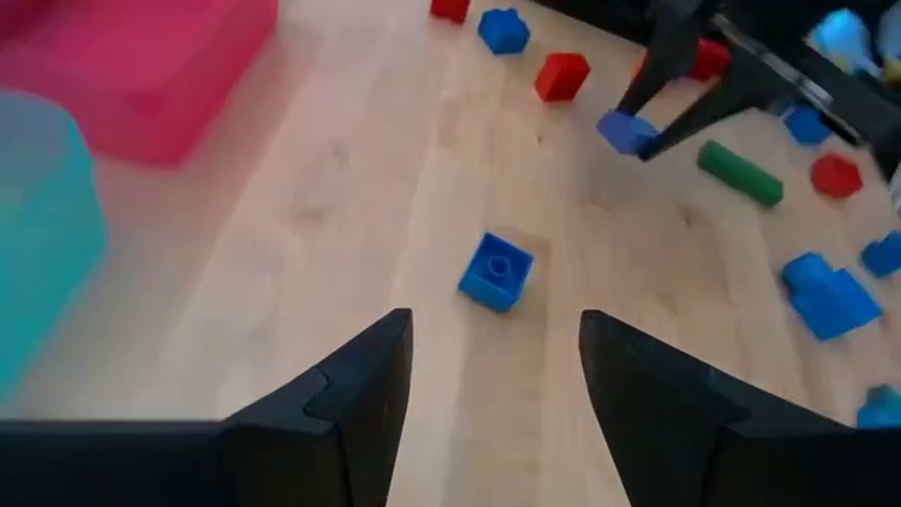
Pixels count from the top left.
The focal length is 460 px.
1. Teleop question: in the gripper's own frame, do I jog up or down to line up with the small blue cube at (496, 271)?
down
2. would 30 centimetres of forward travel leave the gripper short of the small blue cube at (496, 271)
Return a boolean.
false
